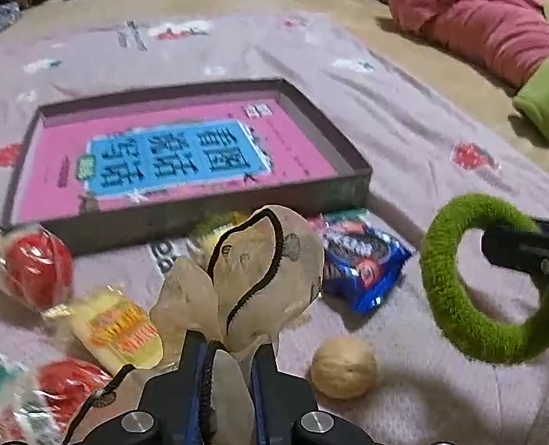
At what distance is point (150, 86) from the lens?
0.456 meters

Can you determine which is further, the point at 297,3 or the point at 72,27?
the point at 297,3

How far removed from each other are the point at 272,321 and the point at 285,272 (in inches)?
0.57

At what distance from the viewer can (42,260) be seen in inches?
8.51

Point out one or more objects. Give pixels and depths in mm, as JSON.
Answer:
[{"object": "walnut", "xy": [343, 367], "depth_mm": 193}, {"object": "beige drawstring cloth pouch", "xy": [259, 276], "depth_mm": 115}, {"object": "pink-and-blue book", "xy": [172, 162], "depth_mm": 377}]

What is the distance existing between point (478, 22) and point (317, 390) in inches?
33.97

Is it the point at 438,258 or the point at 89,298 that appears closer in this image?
the point at 438,258

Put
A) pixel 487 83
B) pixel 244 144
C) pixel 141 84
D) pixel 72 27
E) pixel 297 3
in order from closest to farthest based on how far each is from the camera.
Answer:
pixel 244 144 → pixel 141 84 → pixel 487 83 → pixel 72 27 → pixel 297 3

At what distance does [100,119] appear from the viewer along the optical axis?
1.454 ft

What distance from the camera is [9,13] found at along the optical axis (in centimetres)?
104.1

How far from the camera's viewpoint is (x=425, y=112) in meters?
0.527

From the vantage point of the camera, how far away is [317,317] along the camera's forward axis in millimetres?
243

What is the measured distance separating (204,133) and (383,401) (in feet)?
1.068

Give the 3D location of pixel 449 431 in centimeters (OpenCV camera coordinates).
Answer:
(9.5, 10.8, 18.3)

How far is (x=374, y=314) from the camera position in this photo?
0.807 ft

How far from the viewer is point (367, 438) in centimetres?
7.1

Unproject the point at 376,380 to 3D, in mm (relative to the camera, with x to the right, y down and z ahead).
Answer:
(57, 85, 208)

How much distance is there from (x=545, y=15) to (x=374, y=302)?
0.941m
